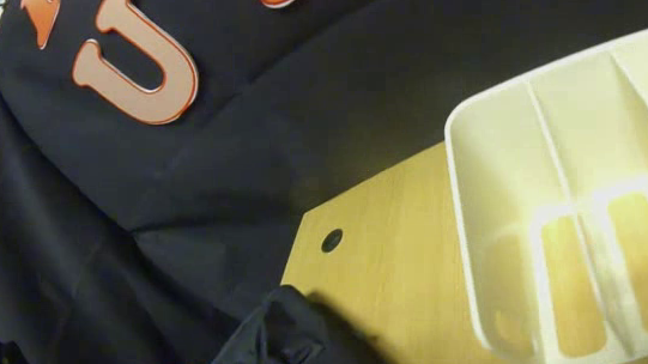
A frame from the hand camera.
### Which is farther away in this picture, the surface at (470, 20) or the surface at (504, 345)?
the surface at (470, 20)

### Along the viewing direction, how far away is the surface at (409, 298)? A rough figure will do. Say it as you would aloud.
four hundred sixty-five millimetres

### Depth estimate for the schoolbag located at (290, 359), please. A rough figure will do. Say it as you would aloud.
four hundred twenty-seven millimetres

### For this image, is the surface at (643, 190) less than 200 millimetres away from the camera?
nope

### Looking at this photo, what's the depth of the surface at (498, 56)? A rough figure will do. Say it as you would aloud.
four hundred ninety-one millimetres

